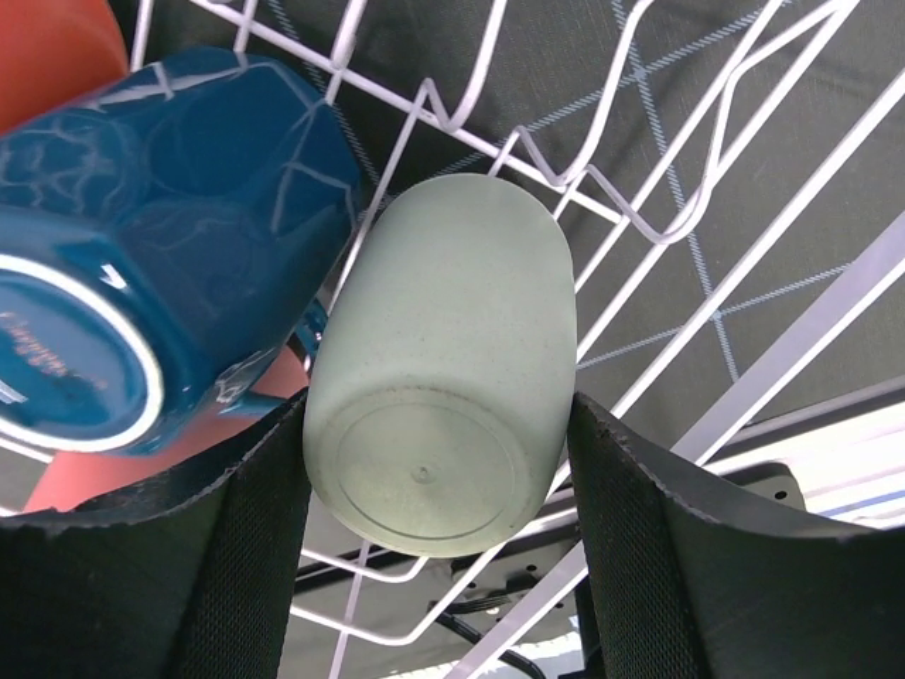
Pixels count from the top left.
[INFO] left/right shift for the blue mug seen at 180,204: Left by 50 millimeters
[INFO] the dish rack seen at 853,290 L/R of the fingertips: Right
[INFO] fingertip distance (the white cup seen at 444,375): 46 millimeters
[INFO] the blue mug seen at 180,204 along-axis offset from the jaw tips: 5 millimeters
